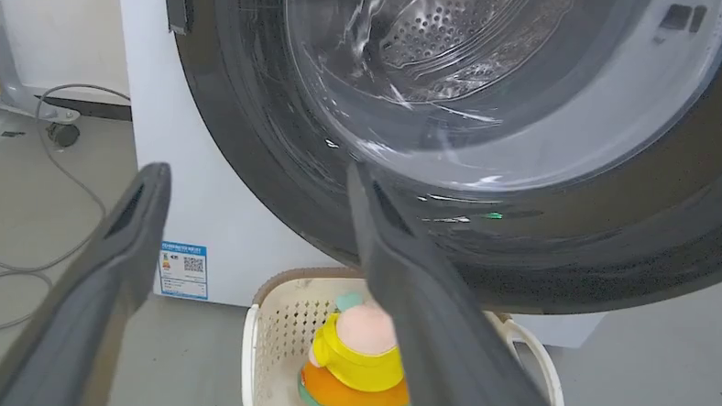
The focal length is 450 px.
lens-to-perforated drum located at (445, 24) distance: 45.2 cm
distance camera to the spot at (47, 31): 89.4 cm
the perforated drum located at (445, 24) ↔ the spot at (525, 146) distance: 15.0 cm
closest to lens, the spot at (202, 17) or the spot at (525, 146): the spot at (202, 17)
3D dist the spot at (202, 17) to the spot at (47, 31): 83.1 cm
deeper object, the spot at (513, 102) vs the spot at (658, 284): the spot at (513, 102)
